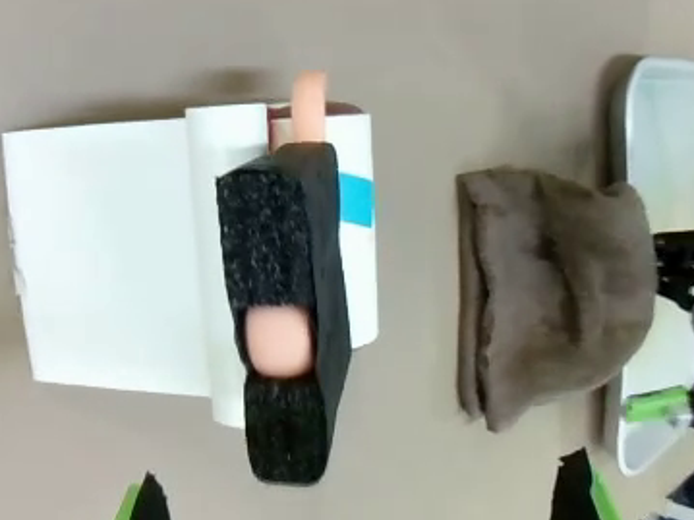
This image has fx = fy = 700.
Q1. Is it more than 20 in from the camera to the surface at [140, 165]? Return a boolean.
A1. false

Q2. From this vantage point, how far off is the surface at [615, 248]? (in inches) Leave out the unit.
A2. 16.5

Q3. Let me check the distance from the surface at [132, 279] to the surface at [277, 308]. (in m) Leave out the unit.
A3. 0.101

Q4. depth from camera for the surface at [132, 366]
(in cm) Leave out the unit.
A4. 24.9

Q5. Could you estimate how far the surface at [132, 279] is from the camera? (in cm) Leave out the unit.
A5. 24.0

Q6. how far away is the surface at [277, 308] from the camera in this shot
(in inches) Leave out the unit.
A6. 6.2

